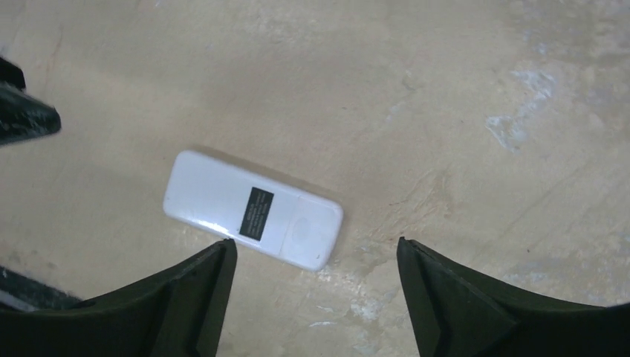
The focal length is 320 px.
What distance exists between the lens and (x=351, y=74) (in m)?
0.239

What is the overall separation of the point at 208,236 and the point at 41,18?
0.231 meters

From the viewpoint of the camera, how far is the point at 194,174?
0.782 ft

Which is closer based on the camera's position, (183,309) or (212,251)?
(183,309)

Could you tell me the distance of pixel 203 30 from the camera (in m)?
0.251

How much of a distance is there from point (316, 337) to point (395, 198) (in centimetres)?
12.6

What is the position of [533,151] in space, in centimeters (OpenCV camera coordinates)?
(15.0, -2.2, 22.6)

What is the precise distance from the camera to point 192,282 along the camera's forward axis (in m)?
0.095

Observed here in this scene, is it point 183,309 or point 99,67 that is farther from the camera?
point 99,67

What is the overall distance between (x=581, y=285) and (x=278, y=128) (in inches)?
9.73

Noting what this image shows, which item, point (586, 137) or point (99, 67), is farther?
point (99, 67)

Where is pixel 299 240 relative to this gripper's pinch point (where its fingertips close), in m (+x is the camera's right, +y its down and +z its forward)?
(-0.014, 0.015, 0.084)

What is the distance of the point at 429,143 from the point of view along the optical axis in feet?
0.769

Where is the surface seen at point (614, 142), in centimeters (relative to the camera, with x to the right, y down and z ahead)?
(20.2, -2.8, 21.9)

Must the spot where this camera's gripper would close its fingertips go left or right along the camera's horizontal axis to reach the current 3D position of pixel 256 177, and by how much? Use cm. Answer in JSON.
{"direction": "left", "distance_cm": 4.5}

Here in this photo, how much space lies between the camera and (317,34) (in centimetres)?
24.0

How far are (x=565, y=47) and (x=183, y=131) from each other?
0.940 feet

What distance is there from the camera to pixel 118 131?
0.264 meters

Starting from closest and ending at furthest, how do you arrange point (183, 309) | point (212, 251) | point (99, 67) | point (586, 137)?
point (183, 309)
point (212, 251)
point (586, 137)
point (99, 67)

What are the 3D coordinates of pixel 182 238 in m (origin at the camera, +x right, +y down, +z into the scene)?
(-0.113, 0.045, 0.263)

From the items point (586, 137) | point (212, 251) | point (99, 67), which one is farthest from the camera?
point (99, 67)

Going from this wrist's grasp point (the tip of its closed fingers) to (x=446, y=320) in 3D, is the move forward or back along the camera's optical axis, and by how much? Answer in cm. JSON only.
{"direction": "back", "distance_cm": 5.8}

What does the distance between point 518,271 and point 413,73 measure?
163mm

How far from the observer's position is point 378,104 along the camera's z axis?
0.779 feet

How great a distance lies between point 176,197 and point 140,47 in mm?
127

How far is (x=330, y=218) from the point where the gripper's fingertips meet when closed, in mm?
81

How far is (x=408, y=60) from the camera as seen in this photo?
0.764 feet
